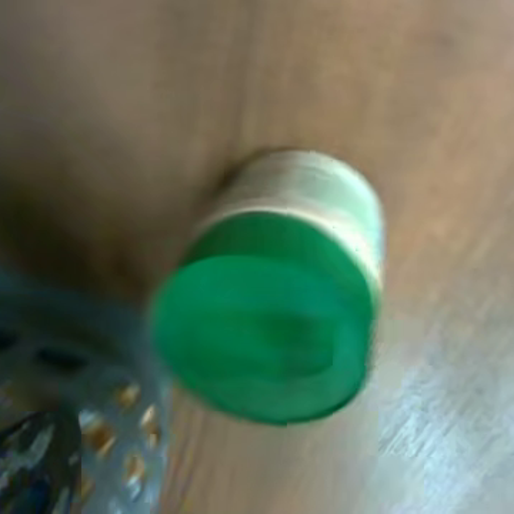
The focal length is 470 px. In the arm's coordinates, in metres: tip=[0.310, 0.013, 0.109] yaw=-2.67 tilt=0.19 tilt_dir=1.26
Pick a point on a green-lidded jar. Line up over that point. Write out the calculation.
Green-lidded jar: pixel (267, 300)
Where the gripper would land: (346, 314)
Error right in the picture: about -0.022 m
Error up in the picture: about 0.003 m
Picture right, in the arm's axes = (cos(yaw), sin(yaw)) = (cos(-2.67), sin(-2.67)) = (-0.891, -0.454)
Picture up, in the arm's axes = (-sin(yaw), cos(yaw)) = (0.454, -0.891)
Move = error right * picture right + error up * picture up = -0.022 * (-0.891, -0.454) + 0.003 * (0.454, -0.891) = (0.021, 0.007) m
Goal = tip + move = (0.310, 0.013) + (0.021, 0.007) = (0.331, 0.020) m
Length of the move = sqrt(0.021^2 + 0.007^2) = 0.022 m
Lined up already (within 0.02 m)? 0.022 >= 0.02, so no
